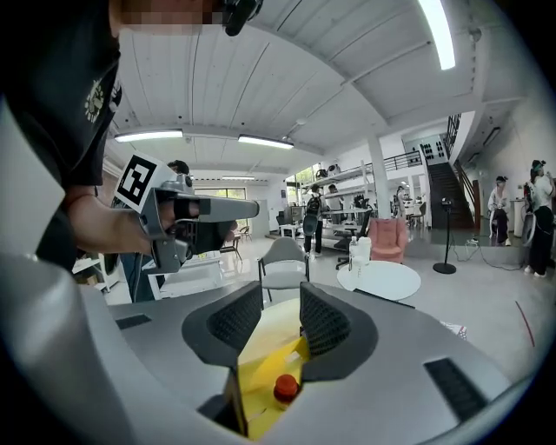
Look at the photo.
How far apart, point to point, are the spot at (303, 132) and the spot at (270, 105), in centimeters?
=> Approximately 113.1 centimeters
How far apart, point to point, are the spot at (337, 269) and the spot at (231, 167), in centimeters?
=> Approximately 433.8 centimeters
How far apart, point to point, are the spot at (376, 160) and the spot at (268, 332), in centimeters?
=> Approximately 332.3 centimeters
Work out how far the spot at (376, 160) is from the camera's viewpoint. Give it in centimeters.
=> Approximately 232.4 centimeters
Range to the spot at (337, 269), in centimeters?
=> Approximately 210.4 centimeters
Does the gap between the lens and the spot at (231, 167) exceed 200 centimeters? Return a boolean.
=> True
